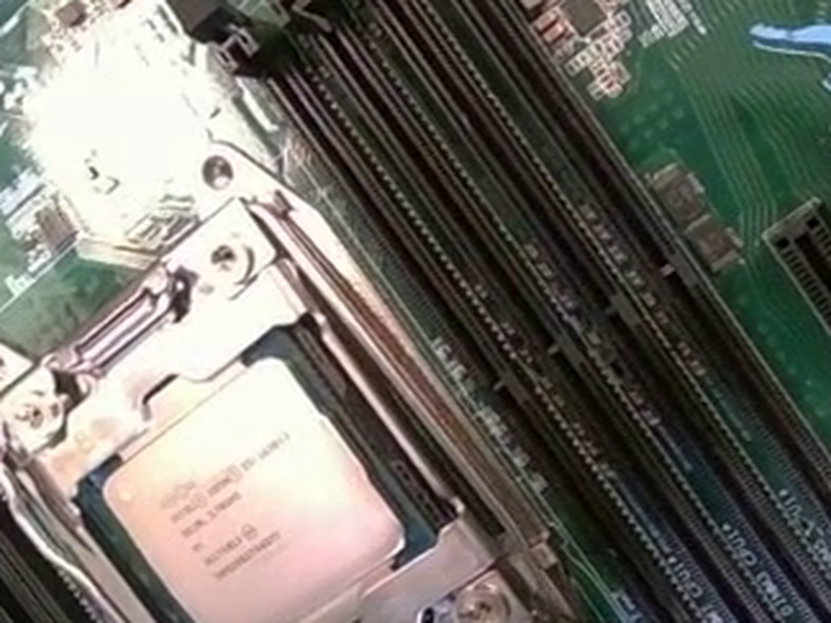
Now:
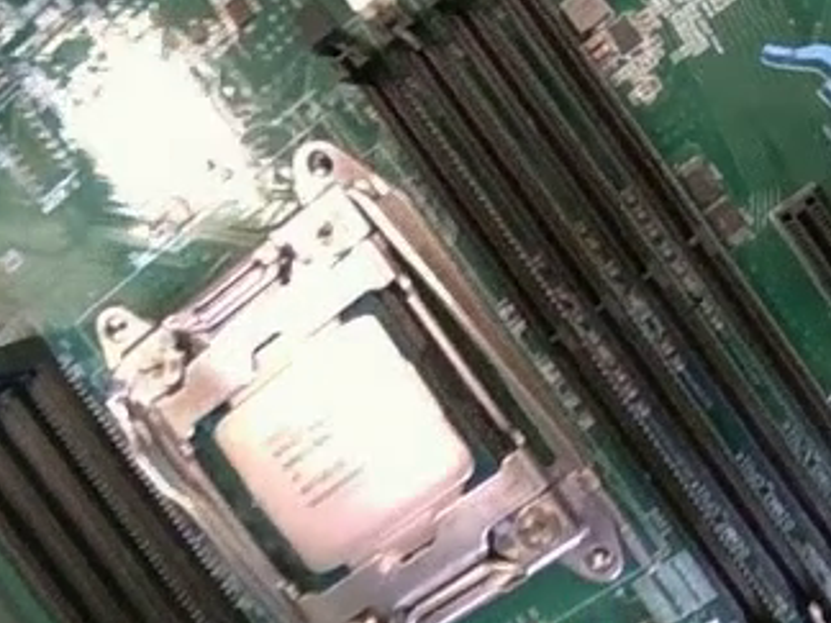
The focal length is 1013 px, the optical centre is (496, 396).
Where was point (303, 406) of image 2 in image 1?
[203, 463]
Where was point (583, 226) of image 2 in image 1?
[533, 250]
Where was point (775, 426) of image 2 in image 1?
[769, 494]
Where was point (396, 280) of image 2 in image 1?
[309, 314]
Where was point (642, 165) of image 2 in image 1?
[603, 175]
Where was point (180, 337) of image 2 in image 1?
[61, 378]
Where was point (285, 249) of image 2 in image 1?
[180, 275]
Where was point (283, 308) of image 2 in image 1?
[178, 346]
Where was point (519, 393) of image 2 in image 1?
[457, 450]
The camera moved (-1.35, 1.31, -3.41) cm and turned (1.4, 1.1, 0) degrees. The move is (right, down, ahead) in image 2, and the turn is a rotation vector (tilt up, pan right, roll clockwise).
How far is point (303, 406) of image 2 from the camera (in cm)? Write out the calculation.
Match in image 1: (203, 463)
Lens distortion: small
Corrected for the turn = (203, 463) rotated by (-1.4, -1.1, 0) degrees = (181, 488)
Shift in x = 181 - 303 = -122 px
Pixels from centre = 181 - 496 = -315 px
Depth = (focal length · move right - pixels from centre · move ahead) / shift = (1013 · (-1.35) - (-315) · (-3.41)) / (-122) = (-1367.55 - 1074.15) / (-122) = -2441.7 / (-122) = 20.0 cm
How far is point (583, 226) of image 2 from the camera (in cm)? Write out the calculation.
Match in image 1: (533, 250)
Lens distortion: small
Corrected for the turn = (533, 250) rotated by (-1.4, -1.1, 0) degrees = (513, 275)
Shift in x = 513 - 583 = -70 px
Pixels from centre = 513 - 496 = 17 px
Depth = (focal length · move right - pixels from centre · move ahead) / shift = (1013 · (-1.35) - 17 · (-3.41)) / (-70) = (-1367.55 - (-57.97)) / (-70) = -1309.58 / (-70) = 18.7 cm
